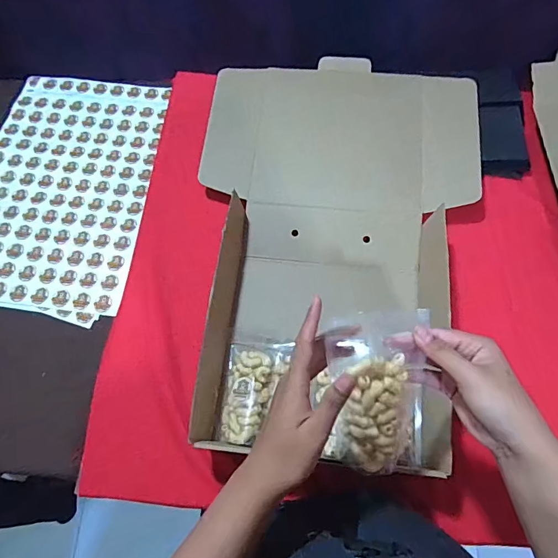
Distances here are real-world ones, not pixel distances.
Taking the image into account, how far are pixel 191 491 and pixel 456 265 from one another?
55.2cm

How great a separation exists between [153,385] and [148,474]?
0.12 metres

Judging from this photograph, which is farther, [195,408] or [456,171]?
[456,171]

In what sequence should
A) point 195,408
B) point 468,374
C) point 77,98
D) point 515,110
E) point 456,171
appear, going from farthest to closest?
point 77,98
point 515,110
point 456,171
point 195,408
point 468,374

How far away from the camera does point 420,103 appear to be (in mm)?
741

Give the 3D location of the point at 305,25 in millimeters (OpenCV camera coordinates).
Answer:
(50, -474, 746)

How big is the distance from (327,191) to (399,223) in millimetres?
137

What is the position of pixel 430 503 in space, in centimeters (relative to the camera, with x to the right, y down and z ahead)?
(20.3, 30.1, 53.5)

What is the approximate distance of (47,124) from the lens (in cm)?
84.4

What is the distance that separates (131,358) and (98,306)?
0.14 metres

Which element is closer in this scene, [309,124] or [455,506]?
[455,506]

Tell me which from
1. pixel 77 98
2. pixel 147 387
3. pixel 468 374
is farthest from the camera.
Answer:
pixel 77 98

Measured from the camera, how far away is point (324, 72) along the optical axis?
2.583 feet

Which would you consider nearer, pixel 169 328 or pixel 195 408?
pixel 195 408

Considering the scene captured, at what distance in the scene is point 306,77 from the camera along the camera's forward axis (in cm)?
78.0

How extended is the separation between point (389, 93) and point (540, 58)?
282mm

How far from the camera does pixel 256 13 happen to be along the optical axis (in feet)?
2.42

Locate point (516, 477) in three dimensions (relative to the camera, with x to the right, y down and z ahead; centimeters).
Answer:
(19.5, 16.3, 32.7)

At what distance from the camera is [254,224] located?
695 millimetres

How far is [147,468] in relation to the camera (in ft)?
1.85

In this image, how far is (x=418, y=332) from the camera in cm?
36.4

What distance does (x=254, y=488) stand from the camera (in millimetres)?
332

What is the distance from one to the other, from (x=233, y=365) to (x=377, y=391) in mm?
287
